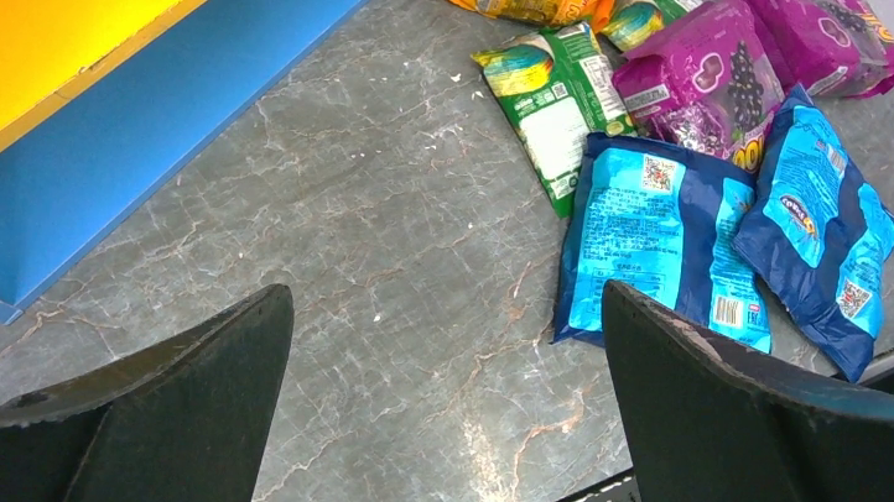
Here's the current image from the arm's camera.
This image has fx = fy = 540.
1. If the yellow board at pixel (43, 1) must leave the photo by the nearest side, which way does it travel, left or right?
Left
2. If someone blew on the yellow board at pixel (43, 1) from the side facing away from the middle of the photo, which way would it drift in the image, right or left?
Right
